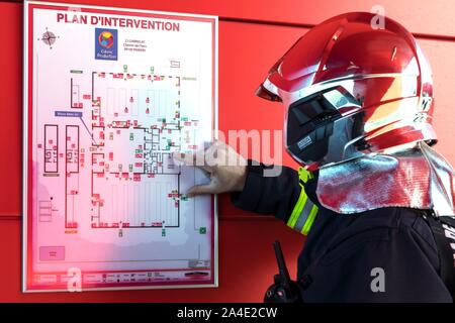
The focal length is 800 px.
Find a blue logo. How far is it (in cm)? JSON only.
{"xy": [106, 44], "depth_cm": 163.6}
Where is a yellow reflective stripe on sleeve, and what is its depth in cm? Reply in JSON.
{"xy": [302, 207], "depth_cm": 169.1}
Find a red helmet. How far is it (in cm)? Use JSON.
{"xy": [353, 91], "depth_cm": 140.6}
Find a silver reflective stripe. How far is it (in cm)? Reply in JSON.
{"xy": [303, 215], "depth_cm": 169.3}
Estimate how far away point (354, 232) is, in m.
1.346
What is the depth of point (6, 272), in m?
1.583
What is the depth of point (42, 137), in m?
1.598
